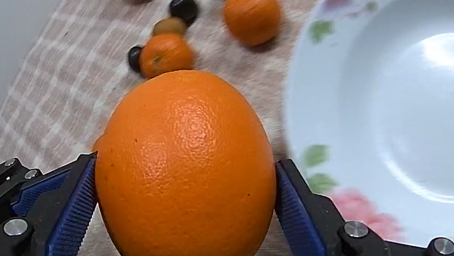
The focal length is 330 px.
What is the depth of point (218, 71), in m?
0.226
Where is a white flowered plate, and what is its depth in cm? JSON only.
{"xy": [444, 104], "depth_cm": 12.7}
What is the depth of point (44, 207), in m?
0.083
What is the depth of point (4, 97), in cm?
41.3
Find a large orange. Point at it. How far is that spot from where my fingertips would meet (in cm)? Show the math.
Where the fingertips would meet: pixel (184, 170), depth ≈ 12.9 cm
Large orange: pixel (186, 181), depth ≈ 8.7 cm
Ahead = object depth - fingertip depth = 8.7 - 12.9 = -4.2 cm
Right of the fingertips ≈ 0.0 cm
Down from the fingertips ≈ -0.9 cm
Straight-line distance = √(ahead² + right² + down²) = √((-4.2)² + 0.0² + (-0.9)²) = 4.3 cm
